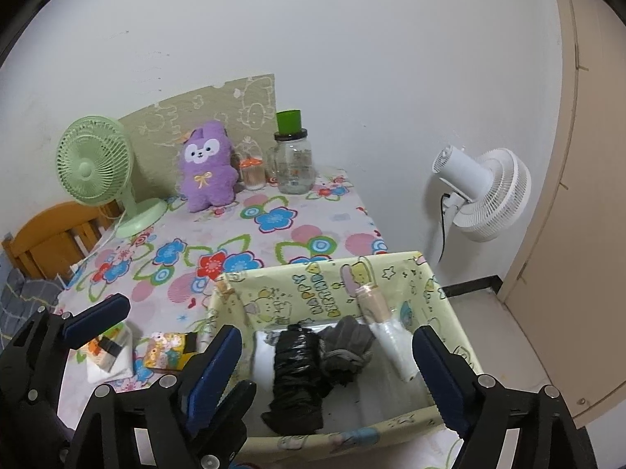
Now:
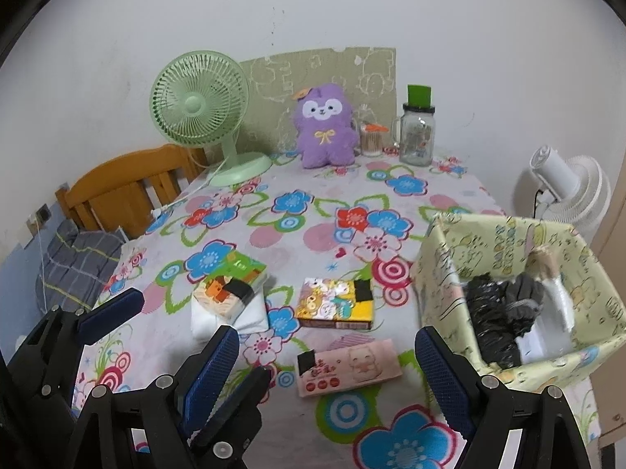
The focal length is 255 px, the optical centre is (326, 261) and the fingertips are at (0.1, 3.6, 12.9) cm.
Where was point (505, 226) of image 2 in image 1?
[305, 274]
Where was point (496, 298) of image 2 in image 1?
[306, 348]
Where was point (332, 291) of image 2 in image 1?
[170, 344]
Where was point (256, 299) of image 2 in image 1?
[123, 351]
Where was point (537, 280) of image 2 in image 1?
[361, 325]
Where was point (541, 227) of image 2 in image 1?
[362, 265]
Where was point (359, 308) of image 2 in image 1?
[183, 359]
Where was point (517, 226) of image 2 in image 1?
[322, 271]
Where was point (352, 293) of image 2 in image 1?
[182, 346]
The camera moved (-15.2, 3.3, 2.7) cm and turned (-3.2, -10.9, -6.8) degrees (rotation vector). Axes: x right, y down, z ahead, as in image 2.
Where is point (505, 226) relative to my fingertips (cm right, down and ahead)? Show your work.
Same point in image 1: (305, 274)
Lens distortion: too large to triangulate
Depth ≈ 20.2 cm
Right of the camera ≈ 17.6 cm
Down from the camera ≈ -3.4 cm
Offset = (right, down, depth) - fingertips = (17.6, -3.4, 20.2) - (0.1, 3.6, 12.9) = (17.5, -7.0, 7.3) cm
Would closing now pinch that exact spot? no
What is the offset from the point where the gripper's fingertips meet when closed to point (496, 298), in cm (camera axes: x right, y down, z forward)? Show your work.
Same point in image 1: (306, 348)
Lens distortion: too large to triangulate
Depth ≈ 20.5 cm
Right of the camera ≈ 16.6 cm
Down from the camera ≈ 3.6 cm
Offset = (right, down, depth) - fingertips = (16.6, 3.6, 20.5) - (0.1, 3.6, 12.9) = (16.5, 0.0, 7.6) cm
Would closing now pinch that exact spot? no
